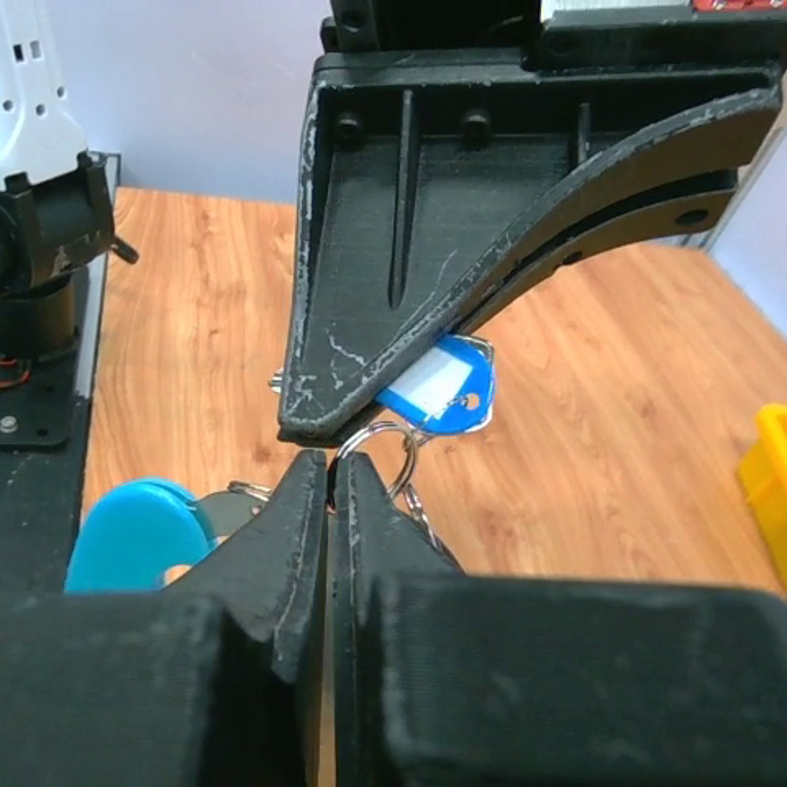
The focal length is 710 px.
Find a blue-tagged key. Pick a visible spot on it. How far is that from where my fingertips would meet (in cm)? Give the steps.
Where the fingertips would meet: at (302, 474), depth: about 14.9 cm
Blue-tagged key: at (441, 394), depth: about 15.7 cm
Ahead = object depth - fingertip depth = 15.7 - 14.9 = 0.8 cm
Right of the fingertips: about 3.1 cm
Down from the fingertips: about -1.7 cm
Total distance = sqrt(ahead^2 + right^2 + down^2) = sqrt(0.8^2 + 3.1^2 + (-1.7)^2) = 3.6 cm
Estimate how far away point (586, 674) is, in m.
0.032
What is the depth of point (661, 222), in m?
0.173
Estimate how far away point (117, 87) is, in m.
0.690
